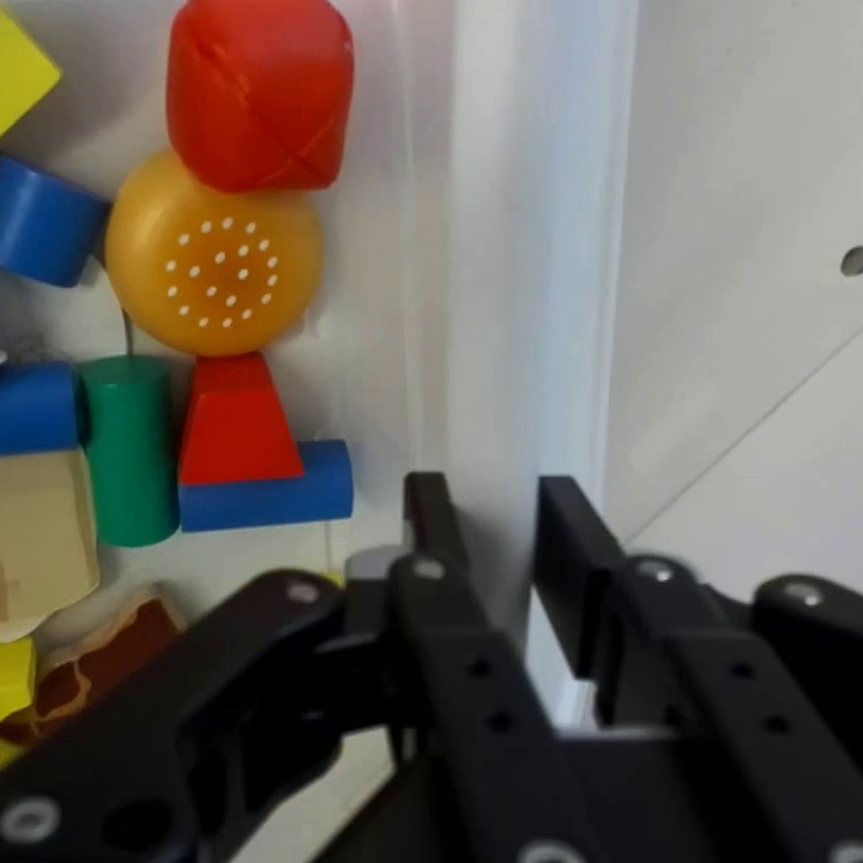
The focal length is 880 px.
To pick up the green cylinder at [126, 381], how wide is it across? Use metres. 0.028
How long is the green cylinder at [126, 381] from one end to the other? Use metres. 0.065
How far is the green cylinder at [126, 381] located from the red block at [239, 445]? Use metres. 0.041
Quick one: depth of the green cylinder at [126, 381]? Use metres. 0.278
